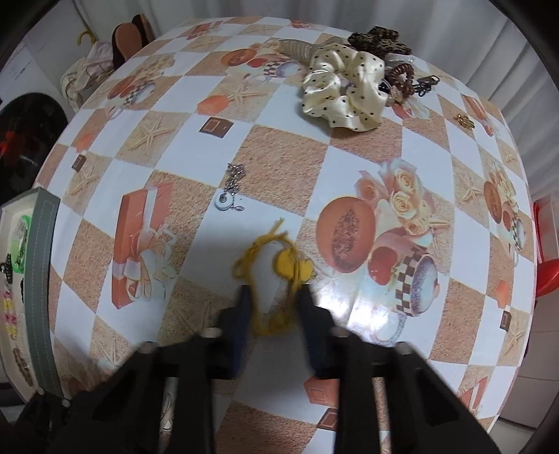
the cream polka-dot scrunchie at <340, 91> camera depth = 134 millimetres
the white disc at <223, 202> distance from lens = 145 millimetres
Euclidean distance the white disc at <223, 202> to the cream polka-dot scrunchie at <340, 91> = 126 millimetres
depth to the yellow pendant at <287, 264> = 133 millimetres
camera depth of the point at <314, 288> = 130 millimetres
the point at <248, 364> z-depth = 119 millimetres
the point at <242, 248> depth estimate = 137 millimetres
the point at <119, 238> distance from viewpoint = 140 millimetres
